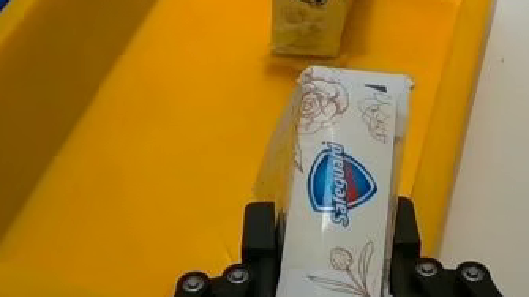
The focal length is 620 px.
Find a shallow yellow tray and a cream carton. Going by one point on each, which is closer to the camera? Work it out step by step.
Shallow yellow tray: pixel (78, 166), depth: about 27.8 cm
Cream carton: pixel (349, 114), depth: about 15.6 cm
Comparison: 15.6 < 27.8
Closer to the camera: cream carton
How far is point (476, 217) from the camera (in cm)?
26.3
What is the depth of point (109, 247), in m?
0.258
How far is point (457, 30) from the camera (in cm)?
23.9
